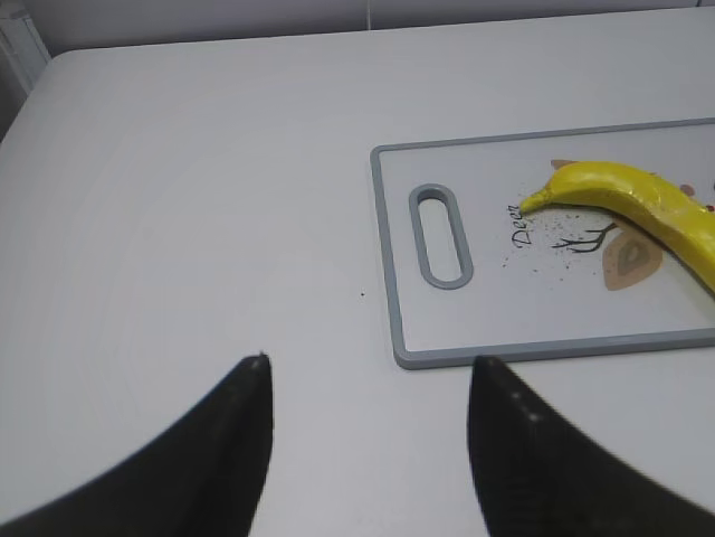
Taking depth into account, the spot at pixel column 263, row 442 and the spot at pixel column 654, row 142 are 0.500 m apart.
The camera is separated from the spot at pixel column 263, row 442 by 0.110 m.
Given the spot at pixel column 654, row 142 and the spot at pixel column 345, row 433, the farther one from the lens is the spot at pixel column 654, row 142.
